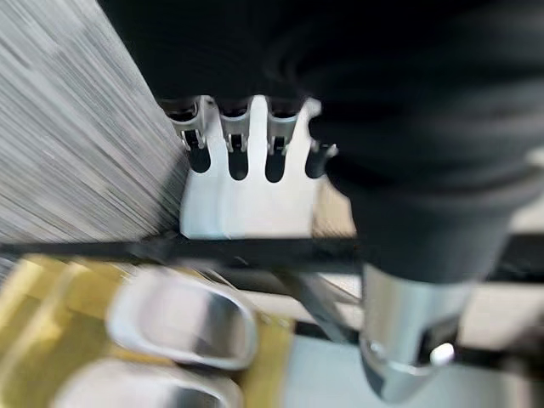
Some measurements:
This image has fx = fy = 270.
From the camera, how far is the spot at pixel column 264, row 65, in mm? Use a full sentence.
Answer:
The camera sees the spot at pixel column 264, row 65 at a depth of 68 mm.
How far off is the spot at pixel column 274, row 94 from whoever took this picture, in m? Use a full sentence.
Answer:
Along the camera's viewing axis, the spot at pixel column 274, row 94 is 0.087 m out.
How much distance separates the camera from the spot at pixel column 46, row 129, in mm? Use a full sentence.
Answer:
The z-distance from the camera to the spot at pixel column 46, row 129 is 543 mm.
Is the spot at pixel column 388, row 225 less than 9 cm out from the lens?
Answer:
Yep.
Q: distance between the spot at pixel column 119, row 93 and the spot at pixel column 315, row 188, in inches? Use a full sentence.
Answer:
The distance separating the spot at pixel column 119, row 93 and the spot at pixel column 315, row 188 is roughly 24.5 in.
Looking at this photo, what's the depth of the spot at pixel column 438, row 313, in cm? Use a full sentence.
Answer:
The distance from the camera to the spot at pixel column 438, row 313 is 7.3 cm.
